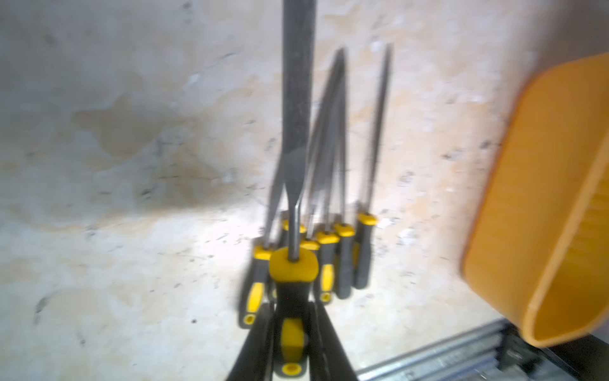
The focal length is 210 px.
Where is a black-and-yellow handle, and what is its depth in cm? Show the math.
Location: (343, 265)
Endpoints: (344, 223), (344, 298)
Apparent span = 298 - 223 = 75 px
Physical span ≈ 5.9 cm
Distance = focal length · physical span / apparent span = 210 · 5.9 / 75 = 16.5 cm
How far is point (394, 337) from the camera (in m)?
0.239
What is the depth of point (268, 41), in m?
0.128
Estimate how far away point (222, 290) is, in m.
0.161
